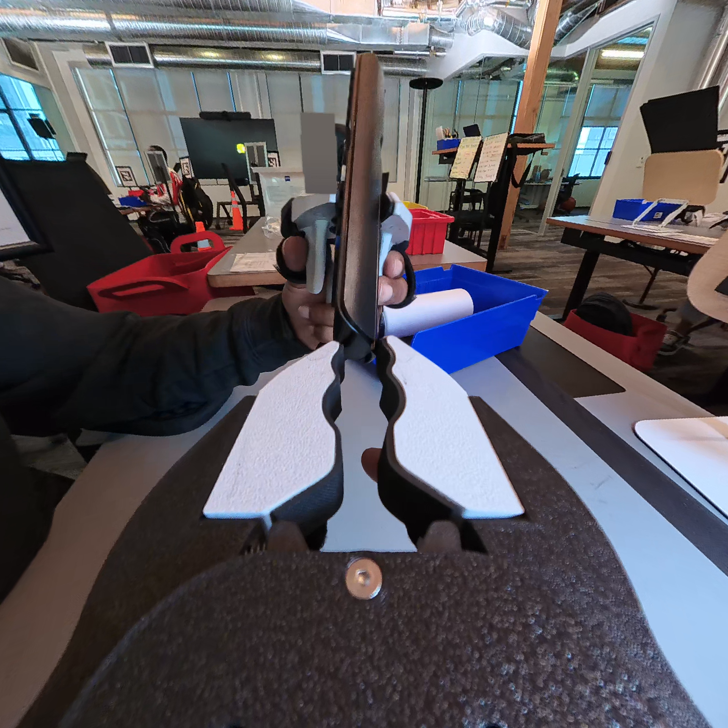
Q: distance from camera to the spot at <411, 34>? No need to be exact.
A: Estimated at 473 cm.
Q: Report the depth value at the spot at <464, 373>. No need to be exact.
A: Roughly 48 cm from the viewpoint.
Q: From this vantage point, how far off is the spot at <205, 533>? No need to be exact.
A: It's 6 cm away.
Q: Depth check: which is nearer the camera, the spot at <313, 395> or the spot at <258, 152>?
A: Looks like the spot at <313, 395>.
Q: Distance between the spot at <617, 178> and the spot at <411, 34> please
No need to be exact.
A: Just about 378 cm.
